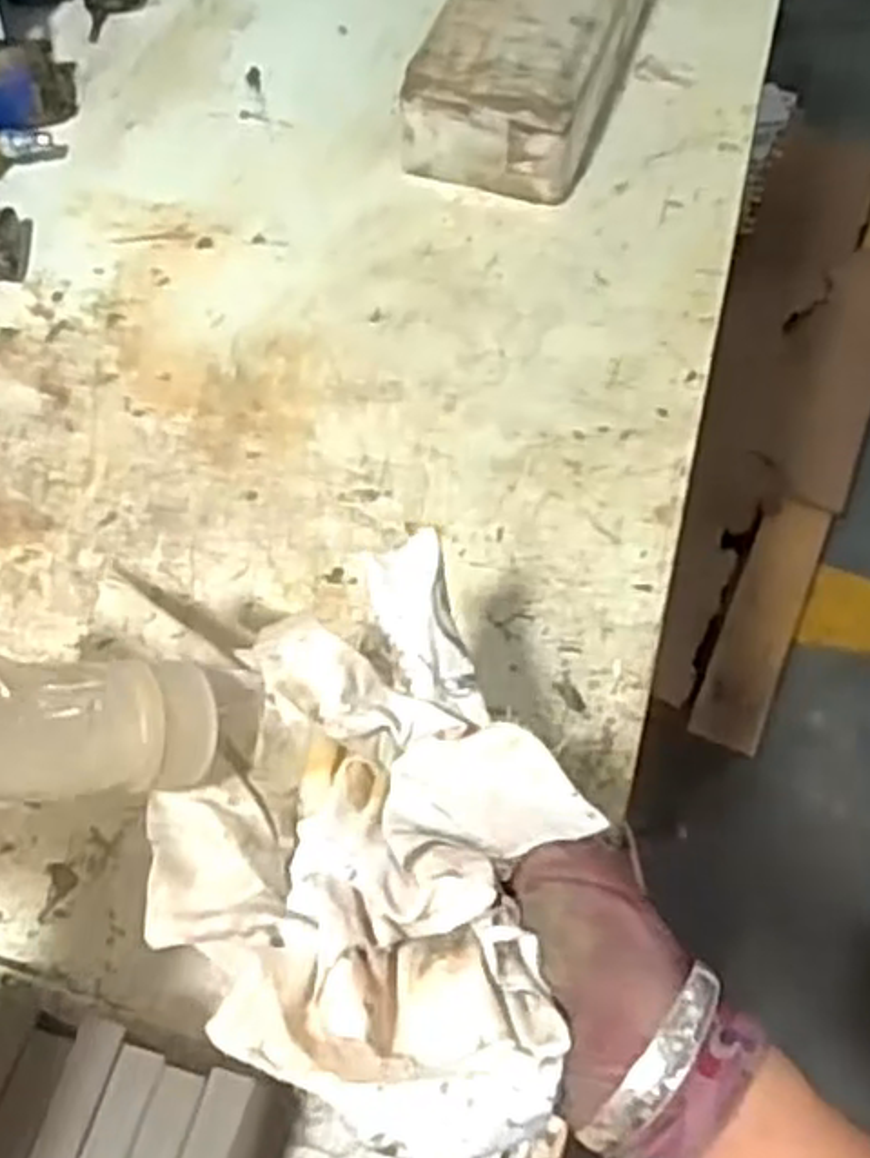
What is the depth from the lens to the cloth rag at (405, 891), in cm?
36.9
